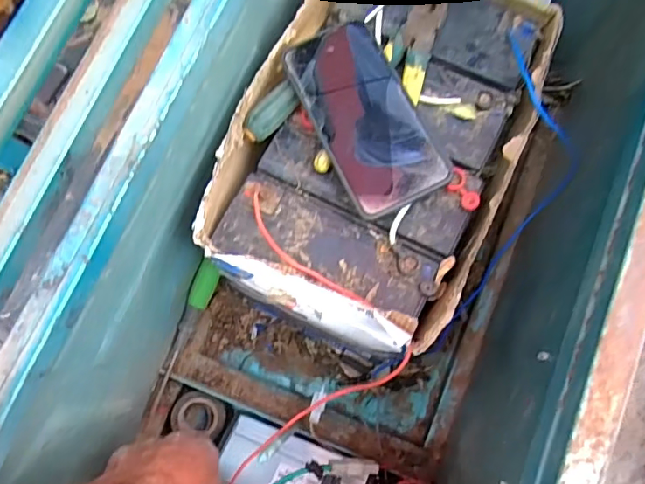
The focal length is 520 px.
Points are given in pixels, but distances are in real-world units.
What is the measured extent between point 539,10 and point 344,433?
42.8 cm

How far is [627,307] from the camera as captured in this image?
9.71 inches

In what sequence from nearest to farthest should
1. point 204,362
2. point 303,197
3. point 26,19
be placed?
1. point 26,19
2. point 303,197
3. point 204,362

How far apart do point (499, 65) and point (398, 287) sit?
0.676 ft

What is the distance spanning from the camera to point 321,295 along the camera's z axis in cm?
37.3

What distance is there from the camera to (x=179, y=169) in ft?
1.329

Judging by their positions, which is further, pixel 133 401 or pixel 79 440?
pixel 133 401

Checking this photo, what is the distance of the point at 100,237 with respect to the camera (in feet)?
0.962

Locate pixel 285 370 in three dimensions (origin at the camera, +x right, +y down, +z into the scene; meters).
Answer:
(-0.040, 0.140, 0.568)

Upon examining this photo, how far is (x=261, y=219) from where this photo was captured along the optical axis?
41.0 cm

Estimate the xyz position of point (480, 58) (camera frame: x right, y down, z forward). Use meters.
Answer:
(0.133, -0.155, 0.440)

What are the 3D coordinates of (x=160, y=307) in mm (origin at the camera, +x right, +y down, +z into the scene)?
(-145, 58, 468)

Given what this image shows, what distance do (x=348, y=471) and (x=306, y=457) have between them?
0.164ft

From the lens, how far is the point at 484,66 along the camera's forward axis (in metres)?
0.436

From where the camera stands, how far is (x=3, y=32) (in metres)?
0.271

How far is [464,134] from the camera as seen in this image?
16.75 inches

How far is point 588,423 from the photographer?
238mm

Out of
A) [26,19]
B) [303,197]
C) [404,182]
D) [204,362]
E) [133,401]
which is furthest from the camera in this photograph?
[204,362]

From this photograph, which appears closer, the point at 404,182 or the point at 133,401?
the point at 404,182

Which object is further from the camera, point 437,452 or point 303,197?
point 437,452

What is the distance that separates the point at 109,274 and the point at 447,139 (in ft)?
0.916

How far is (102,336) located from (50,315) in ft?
0.371

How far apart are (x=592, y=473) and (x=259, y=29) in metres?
0.392
